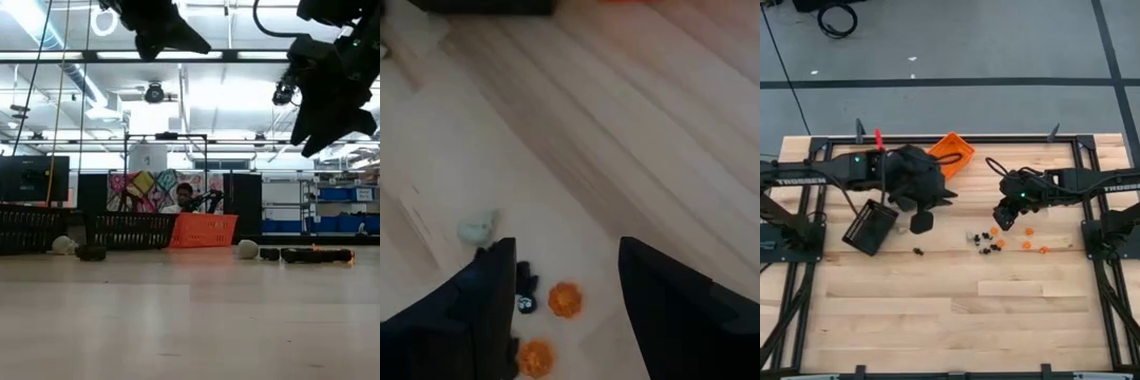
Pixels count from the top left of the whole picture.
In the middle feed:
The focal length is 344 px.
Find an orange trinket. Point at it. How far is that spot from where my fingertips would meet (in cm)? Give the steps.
Where the fingertips would meet: at (566, 251), depth ≈ 10.9 cm
Orange trinket: at (564, 301), depth ≈ 22.8 cm
Ahead = object depth − fingertip depth = 22.8 − 10.9 = 11.9 cm
Right of the fingertips ≈ 1.0 cm
Down from the fingertips ≈ 5.4 cm
Straight-line distance = √(ahead² + right² + down²) = √(11.9² + 1.0² + 5.4²) = 13.1 cm
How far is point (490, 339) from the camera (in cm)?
7.2
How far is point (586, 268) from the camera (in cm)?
23.5
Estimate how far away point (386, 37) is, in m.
0.330
